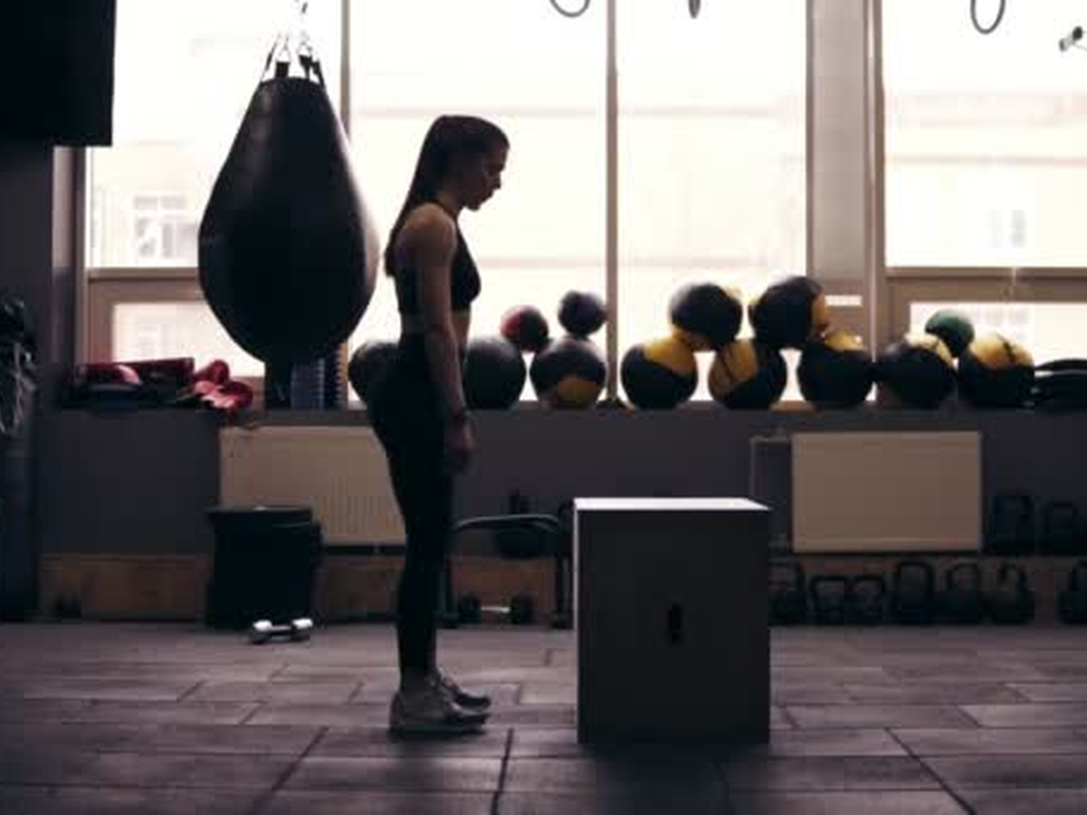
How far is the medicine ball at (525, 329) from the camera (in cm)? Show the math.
Edge pixels: (499, 329), (549, 329)
True span ≈ 20.5 cm
Span in the image = 549 - 499 = 50 px
Focal length ≈ 1500 px
Distance = focal length × true span / span in the image = 1500 × 20.5 / 50 = 615.0 cm
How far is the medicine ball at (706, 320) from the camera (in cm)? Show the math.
Edge pixels: (675, 293), (739, 332)
True span ≈ 29.6 cm
Span in the image = √((739 - 675)² + (332 - 293)²) = 75 px
Distance = focal length × true span / span in the image = 1500 × 29.6 / 75 = 592.0 cm
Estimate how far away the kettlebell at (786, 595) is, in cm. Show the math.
Edge pixels: (789, 558), (789, 624)
True span ≈ 25.9 cm
Span in the image = 624 - 558 = 66 px
Distance = focal length × true span / span in the image = 1500 × 25.9 / 66 = 588.6 cm
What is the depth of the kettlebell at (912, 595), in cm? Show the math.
Edge pixels: (912, 558), (912, 624)
True span ≈ 25.6 cm
Span in the image = 624 - 558 = 66 px
Distance = focal length × true span / span in the image = 1500 × 25.6 / 66 = 581.8 cm
